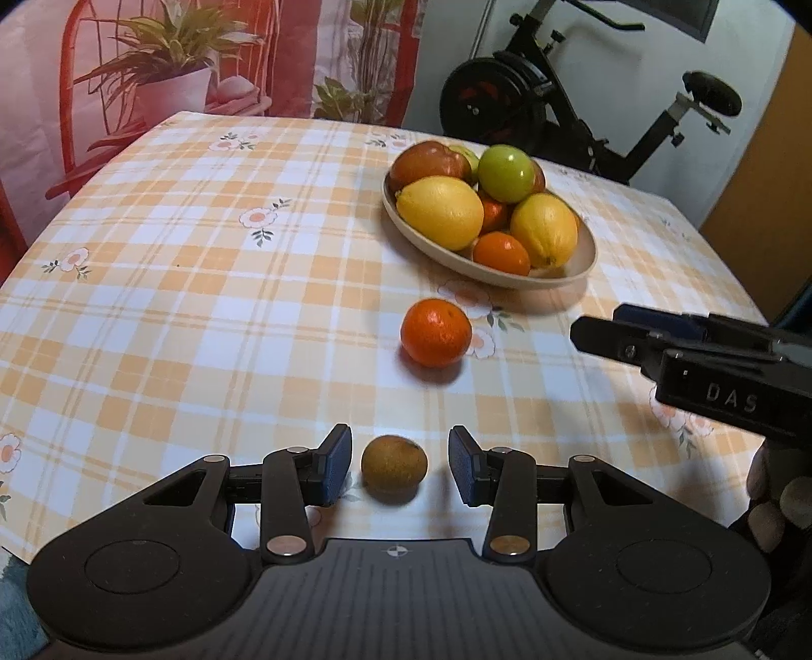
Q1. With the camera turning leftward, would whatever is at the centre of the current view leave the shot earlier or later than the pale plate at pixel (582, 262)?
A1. later

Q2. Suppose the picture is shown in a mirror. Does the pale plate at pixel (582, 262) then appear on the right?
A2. no

